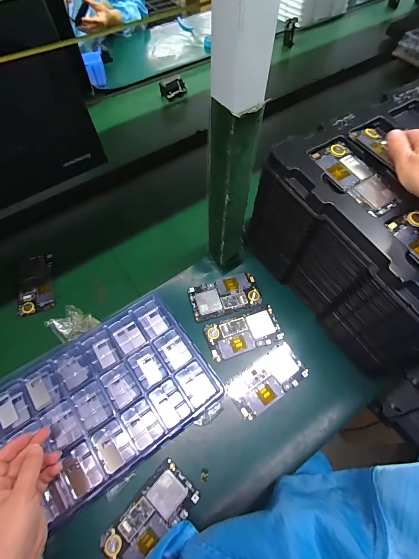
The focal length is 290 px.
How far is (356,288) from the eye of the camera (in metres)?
0.37

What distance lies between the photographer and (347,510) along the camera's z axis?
23.9 centimetres

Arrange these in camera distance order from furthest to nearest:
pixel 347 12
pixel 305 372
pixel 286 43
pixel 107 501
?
pixel 347 12
pixel 286 43
pixel 305 372
pixel 107 501

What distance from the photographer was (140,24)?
1.10 m

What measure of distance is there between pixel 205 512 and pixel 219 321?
26.5 centimetres

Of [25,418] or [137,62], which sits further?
[137,62]

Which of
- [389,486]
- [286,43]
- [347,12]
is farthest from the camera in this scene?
[347,12]

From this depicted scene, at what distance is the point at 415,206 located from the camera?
0.37m

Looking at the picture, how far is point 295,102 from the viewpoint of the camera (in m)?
0.86

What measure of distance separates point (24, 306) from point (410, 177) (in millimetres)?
622

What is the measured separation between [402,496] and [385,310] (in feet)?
0.67

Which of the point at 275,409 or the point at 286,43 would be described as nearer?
the point at 275,409

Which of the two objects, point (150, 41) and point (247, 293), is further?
point (150, 41)

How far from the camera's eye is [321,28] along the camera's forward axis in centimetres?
112.9

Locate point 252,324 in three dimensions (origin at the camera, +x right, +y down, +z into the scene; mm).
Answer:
(76, 78, 503)

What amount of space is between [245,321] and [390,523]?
12.72 inches

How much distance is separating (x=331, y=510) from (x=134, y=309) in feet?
1.20

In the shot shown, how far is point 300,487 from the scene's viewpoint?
0.31 metres

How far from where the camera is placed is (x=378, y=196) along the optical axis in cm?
37.1

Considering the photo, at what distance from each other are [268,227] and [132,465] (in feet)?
1.35

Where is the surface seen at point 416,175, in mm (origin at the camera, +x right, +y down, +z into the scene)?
(241, -121, 335)

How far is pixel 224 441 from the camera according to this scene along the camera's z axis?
0.42 metres

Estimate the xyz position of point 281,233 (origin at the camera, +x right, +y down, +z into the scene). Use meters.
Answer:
(0.117, -0.076, 0.470)
